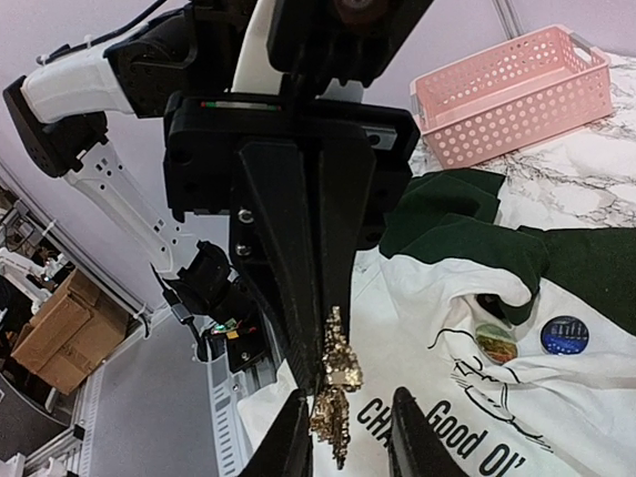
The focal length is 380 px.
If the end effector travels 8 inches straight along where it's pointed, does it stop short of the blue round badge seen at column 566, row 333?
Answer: No.
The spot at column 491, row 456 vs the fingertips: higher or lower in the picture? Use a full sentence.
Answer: The spot at column 491, row 456 is lower in the picture.
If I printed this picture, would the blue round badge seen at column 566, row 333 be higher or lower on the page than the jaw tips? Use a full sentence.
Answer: In the picture, the blue round badge seen at column 566, row 333 appears higher than the jaw tips.
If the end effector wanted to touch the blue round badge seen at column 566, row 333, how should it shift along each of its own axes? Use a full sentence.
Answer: It's 19.0 centimeters to the right, 12.5 centimeters down and 14.2 centimeters forward in the gripper's frame.
